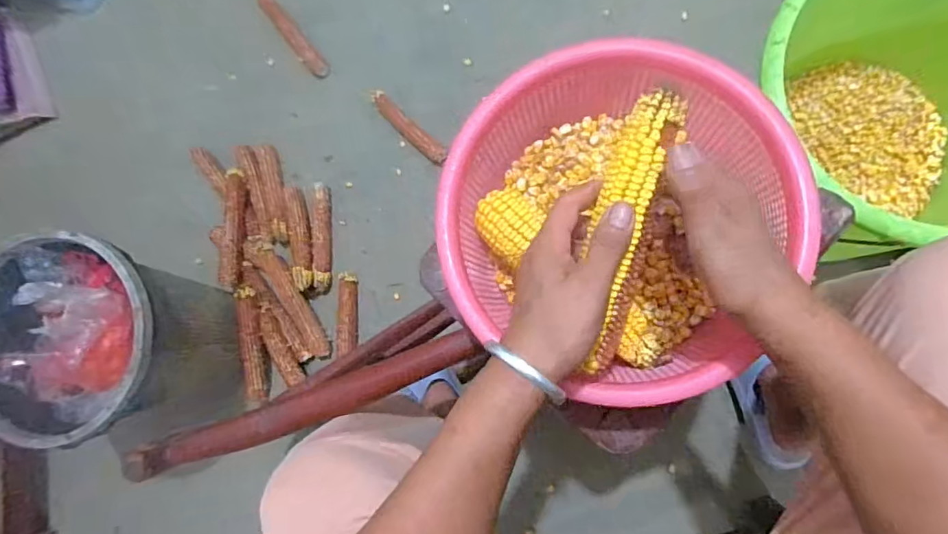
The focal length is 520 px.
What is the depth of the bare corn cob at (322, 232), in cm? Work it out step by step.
Edge pixels: (320, 184), (323, 293)
Actual size: about 19.3 cm
Apparent size = sqrt((323 - 320)^2 + (293 - 184)^2) = 109 px
Depth = focal length * actual size / apparent size = 520 * 19.3 / 109 = 92.1 cm
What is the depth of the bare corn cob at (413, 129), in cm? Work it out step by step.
Edge pixels: (372, 96), (444, 161)
Actual size: about 17.1 cm
Apparent size = sqrt((444 - 372)^2 + (161 - 96)^2) = 97 px
Depth = focal length * actual size / apparent size = 520 * 17.1 / 97 = 91.7 cm
